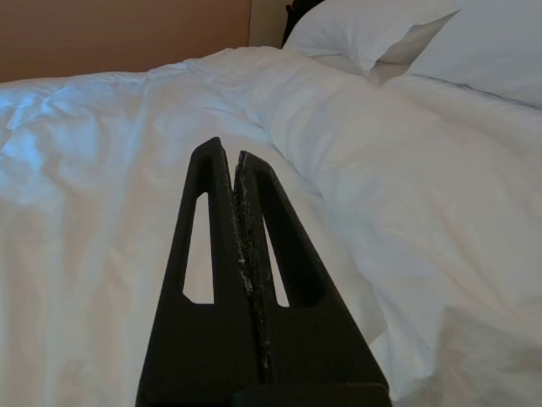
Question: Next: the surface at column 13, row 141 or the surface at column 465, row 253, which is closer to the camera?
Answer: The surface at column 465, row 253.

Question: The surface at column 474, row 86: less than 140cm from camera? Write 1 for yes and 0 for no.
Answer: 1

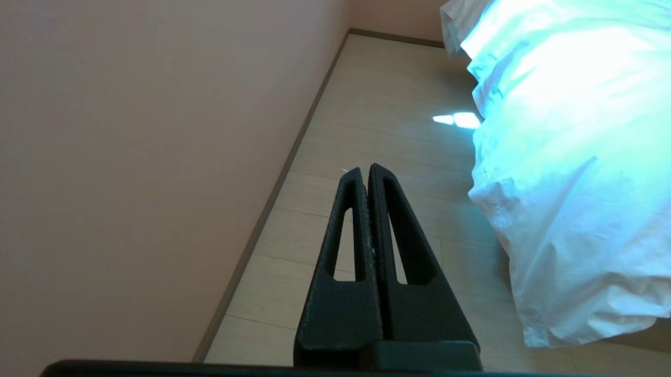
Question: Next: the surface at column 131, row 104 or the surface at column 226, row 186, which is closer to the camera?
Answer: The surface at column 131, row 104.

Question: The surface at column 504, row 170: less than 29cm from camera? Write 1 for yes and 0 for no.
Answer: 0

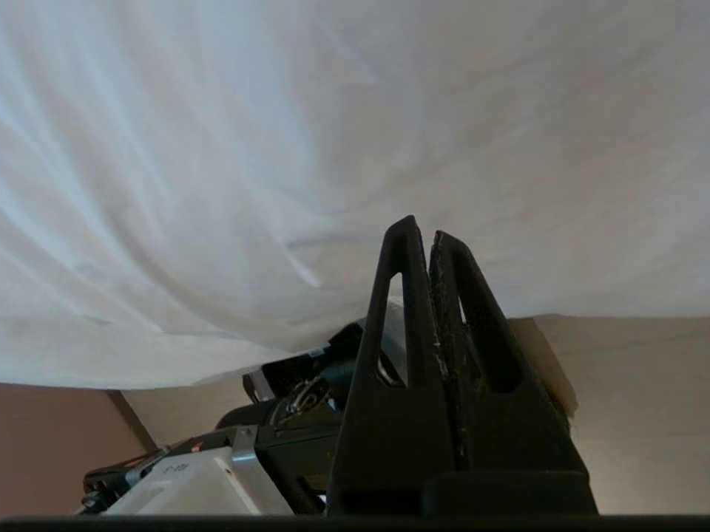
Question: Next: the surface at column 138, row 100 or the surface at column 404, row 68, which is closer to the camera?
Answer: The surface at column 404, row 68.

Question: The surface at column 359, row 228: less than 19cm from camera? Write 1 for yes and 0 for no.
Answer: 0

